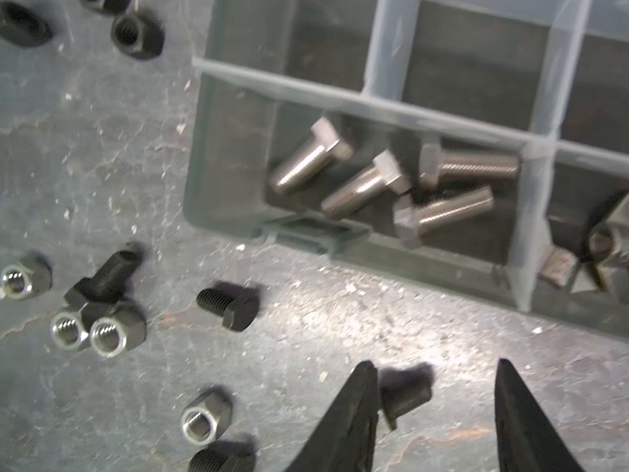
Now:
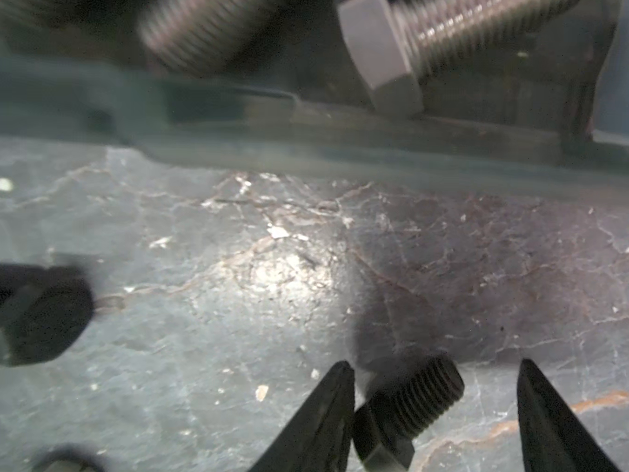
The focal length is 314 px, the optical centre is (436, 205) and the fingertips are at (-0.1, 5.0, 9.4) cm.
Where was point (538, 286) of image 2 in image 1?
[481, 343]
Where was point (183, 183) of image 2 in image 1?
[314, 258]
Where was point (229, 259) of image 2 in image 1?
[325, 298]
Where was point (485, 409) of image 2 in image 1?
[446, 418]
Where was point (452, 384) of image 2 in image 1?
[427, 391]
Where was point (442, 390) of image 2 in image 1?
[419, 393]
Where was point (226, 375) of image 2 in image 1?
[308, 361]
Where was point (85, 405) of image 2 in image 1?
[237, 363]
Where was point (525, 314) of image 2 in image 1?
[473, 359]
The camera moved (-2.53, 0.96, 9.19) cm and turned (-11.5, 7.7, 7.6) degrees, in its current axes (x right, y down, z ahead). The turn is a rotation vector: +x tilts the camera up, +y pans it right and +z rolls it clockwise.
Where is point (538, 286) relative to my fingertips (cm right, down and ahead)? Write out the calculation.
Match in image 1: (481, 343)
Lens distortion: small
Corrected for the turn = (481, 343) rotated by (11.5, -7.7, -7.6) degrees = (450, 268)
Parallax in x = 450 − 538 = -88 px
Pixels from centre = 450 − 436 = 14 px
Depth = (focal length × move right − pixels from centre × move ahead) / parallax = (314 × (-2.53) − 14 × 9.19) / (-88) = (-794.42 − 128.66) / (-88) = -923.08 / (-88) = 10.5 cm
Right of the camera ≈ 3.4 cm
Down from the camera ≈ 2.5 cm
From the fingertips = (right, down, depth) − fingertips = (3.4, 2.5, 10.5) − (-0.1, 5.0, 9.4) = (3.5, -2.5, 1.1) cm
Would closing now pinch that exact spot? no
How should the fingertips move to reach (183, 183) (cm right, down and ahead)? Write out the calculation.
Match in image 1: (314, 258)
Lens distortion: small
Corrected for the turn = (314, 258) rotated by (11.5, -7.7, -7.6) degrees = (270, 215)
Parallax in x = 270 − 183 = 87 px
Pixels from centre = 270 − 436 = -166 px
Depth = (focal length × move right − pixels from centre × move ahead) / parallax = (314 × (-2.53) − (-166) × 9.19) / 87 = (-794.42 − (-1525.54)) / 87 = 731.12 / 87 = 8.4 cm
Right of the camera = (x − centre x) × depth / focal length = (183 − 436) × 8.4 / 314 = -6.8 cm
Down from the camera = (y − centre y) × depth / focal length = (183 − 205) × 8.4 / 314 = -0.6 cm
From the fingertips = (right, down, depth) − fingertips = (-6.8, -0.6, 8.4) − (-0.1, 5.0, 9.4) = (-6.7, -5.6, -1.0) cm
Would closing now pinch that exact spot? no
